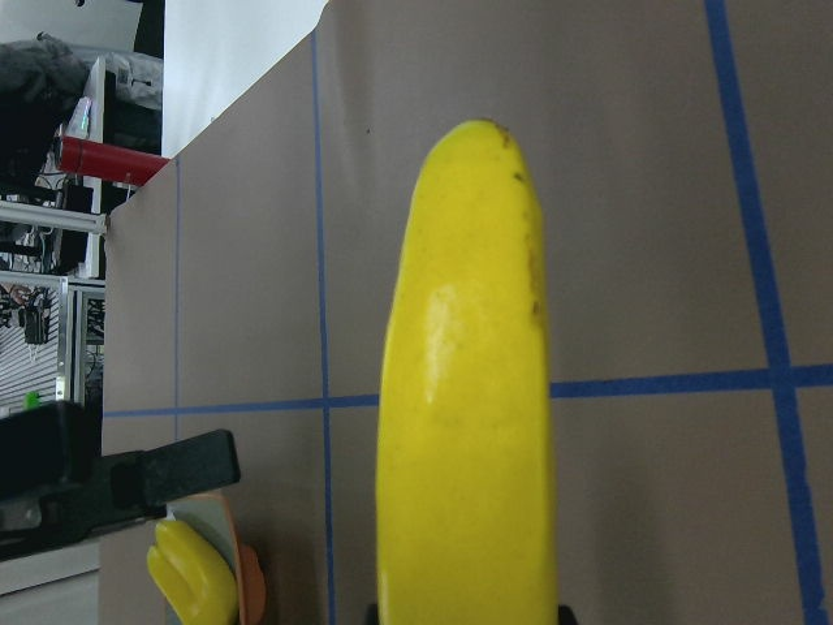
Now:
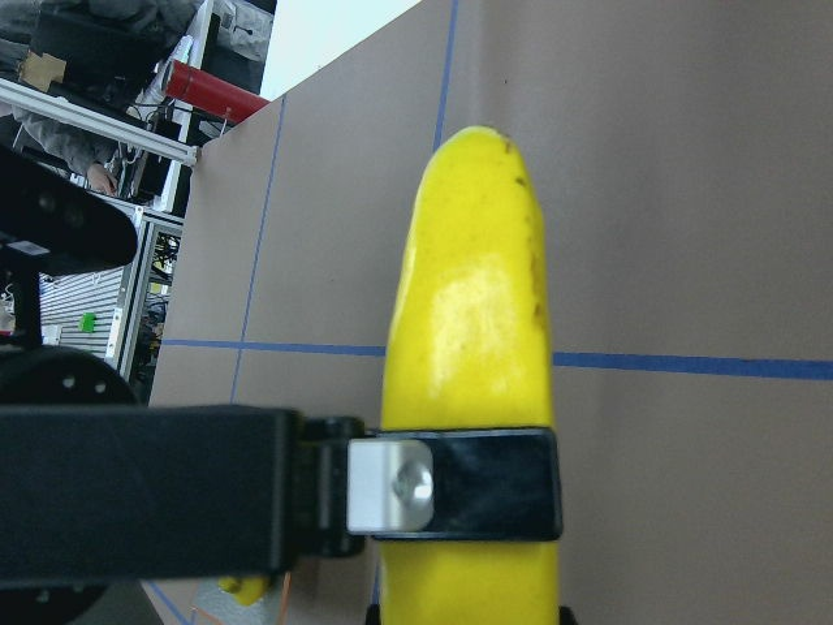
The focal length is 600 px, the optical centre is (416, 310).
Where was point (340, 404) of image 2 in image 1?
[272, 460]
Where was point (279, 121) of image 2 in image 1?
[177, 184]
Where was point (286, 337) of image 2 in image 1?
[216, 399]
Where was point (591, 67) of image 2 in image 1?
[437, 112]
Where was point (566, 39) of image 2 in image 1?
[413, 87]
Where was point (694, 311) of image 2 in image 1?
[552, 338]
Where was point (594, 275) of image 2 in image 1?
hidden
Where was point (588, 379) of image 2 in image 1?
hidden
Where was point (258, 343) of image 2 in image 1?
[191, 407]
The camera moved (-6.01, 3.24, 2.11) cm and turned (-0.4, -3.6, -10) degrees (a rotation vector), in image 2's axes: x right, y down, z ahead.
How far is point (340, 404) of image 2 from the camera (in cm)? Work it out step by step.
In image 1: (272, 460)
Lens distortion: small
Corrected for the turn = (272, 460) rotated by (0.4, 3.6, 10) degrees = (288, 430)
Disparity in x = 288 - 340 = -52 px
Pixels from centre = 288 - 416 = -128 px
Depth = (focal length * move right - pixels from centre * move ahead) / disparity = (600 * (-6.01) - (-128) * 2.11) / (-52) = (-3606 - (-270.08)) / (-52) = -3335.92 / (-52) = 64.2 cm
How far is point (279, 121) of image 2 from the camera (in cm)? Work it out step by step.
In image 1: (177, 184)
Lens distortion: small
Corrected for the turn = (177, 184) rotated by (0.4, 3.6, 10) degrees = (244, 147)
Disparity in x = 244 - 279 = -35 px
Pixels from centre = 244 - 416 = -172 px
Depth = (focal length * move right - pixels from centre * move ahead) / disparity = (600 * (-6.01) - (-172) * 2.11) / (-35) = (-3606 - (-362.92)) / (-35) = -3243.08 / (-35) = 92.7 cm
